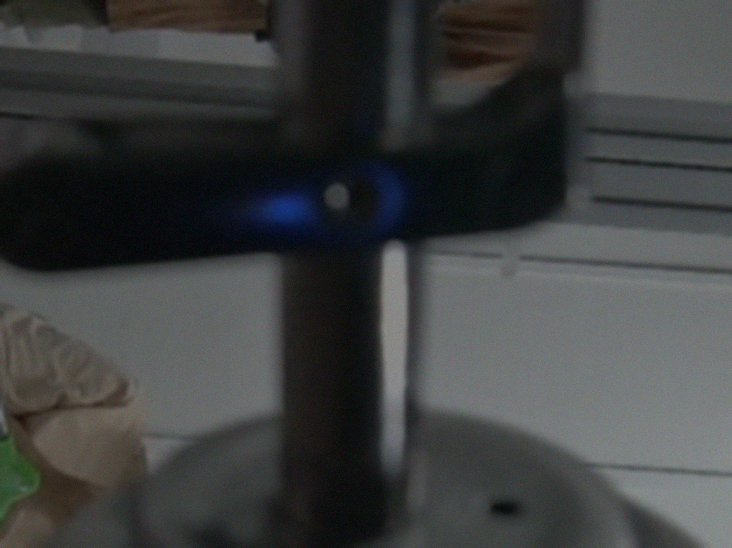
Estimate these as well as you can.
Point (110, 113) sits 55.8 centimeters from the camera.
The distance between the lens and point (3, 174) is 13.4 centimeters.
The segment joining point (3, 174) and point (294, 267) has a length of 3.4 centimeters.
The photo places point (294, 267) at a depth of 13.7 centimeters.
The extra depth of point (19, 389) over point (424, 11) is 128.0 centimeters.
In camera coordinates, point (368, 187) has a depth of 13.2 centimeters.
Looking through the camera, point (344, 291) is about 13.5 centimeters away.
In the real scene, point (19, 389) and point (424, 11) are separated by 135.5 centimeters, point to point.
